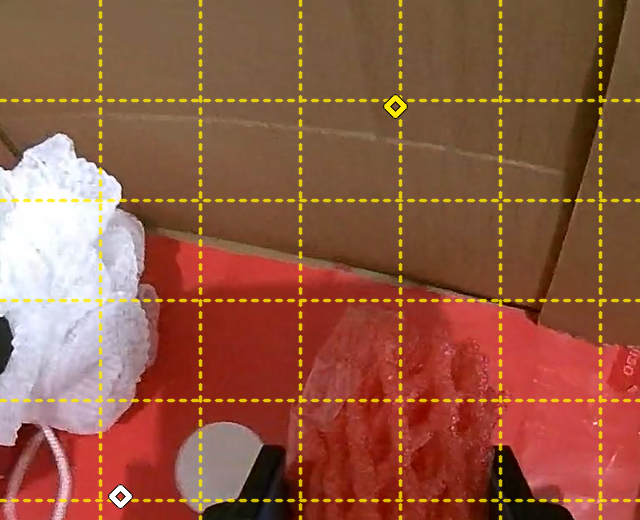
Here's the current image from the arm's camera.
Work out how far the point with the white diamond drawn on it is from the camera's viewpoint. Depth: 15.9 cm.
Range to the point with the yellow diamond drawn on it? That's 10.7 cm.
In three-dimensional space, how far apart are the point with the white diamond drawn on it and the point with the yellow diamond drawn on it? roughly 15.2 cm
